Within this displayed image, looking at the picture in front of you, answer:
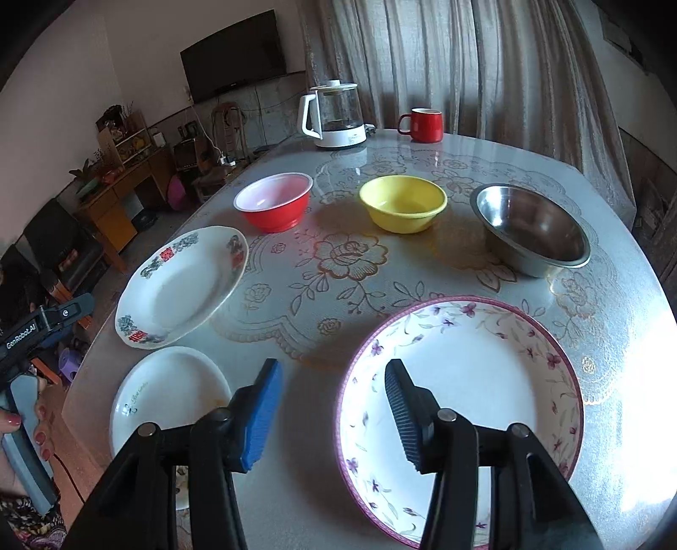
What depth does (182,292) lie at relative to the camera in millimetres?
303

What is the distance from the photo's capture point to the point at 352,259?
11.87 inches

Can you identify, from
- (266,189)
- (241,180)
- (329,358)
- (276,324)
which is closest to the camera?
(329,358)

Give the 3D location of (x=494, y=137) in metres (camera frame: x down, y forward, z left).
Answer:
(-1.079, 1.272, -1.102)

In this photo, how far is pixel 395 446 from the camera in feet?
0.531

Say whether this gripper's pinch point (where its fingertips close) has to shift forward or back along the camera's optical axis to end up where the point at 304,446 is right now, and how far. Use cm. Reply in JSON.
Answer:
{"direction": "forward", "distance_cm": 4.6}

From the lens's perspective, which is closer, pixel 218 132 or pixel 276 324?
pixel 276 324

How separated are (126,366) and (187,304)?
0.389 ft

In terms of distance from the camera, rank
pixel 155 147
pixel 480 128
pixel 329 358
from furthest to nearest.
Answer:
pixel 155 147
pixel 480 128
pixel 329 358

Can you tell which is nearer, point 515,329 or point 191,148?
point 515,329

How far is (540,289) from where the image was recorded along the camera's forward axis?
23.4 centimetres

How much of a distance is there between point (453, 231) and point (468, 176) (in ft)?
0.679

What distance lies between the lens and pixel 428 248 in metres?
0.298

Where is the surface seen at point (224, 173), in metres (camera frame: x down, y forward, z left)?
(-0.995, 1.821, 0.879)

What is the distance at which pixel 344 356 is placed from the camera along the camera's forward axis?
22.2cm

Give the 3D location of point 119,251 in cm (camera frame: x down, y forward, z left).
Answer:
(-43.2, 191.1, 211.7)

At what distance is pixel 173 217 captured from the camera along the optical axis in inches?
91.55

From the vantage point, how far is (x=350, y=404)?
0.573 feet

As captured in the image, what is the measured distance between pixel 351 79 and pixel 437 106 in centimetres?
61.6

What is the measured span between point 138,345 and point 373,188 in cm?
35.4

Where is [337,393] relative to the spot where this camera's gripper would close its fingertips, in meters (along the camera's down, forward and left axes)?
(0.043, 0.072, -0.002)

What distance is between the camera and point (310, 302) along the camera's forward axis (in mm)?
267

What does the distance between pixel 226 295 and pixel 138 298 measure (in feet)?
0.533

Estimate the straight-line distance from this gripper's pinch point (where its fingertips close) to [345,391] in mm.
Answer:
53

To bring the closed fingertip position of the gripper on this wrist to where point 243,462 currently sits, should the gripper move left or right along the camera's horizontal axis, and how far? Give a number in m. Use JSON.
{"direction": "left", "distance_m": 0.026}

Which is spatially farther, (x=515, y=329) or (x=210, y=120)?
(x=210, y=120)

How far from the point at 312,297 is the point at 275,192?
21.6 centimetres
